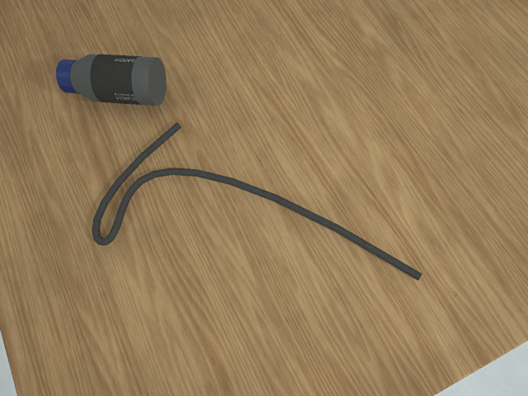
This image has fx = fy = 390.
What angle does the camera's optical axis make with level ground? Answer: 71 deg
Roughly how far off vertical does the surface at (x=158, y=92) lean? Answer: 0 deg
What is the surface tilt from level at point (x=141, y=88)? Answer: 52 deg
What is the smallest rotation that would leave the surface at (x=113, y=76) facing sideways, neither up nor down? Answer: 63 deg
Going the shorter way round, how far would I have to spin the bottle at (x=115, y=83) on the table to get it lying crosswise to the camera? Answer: 7 deg
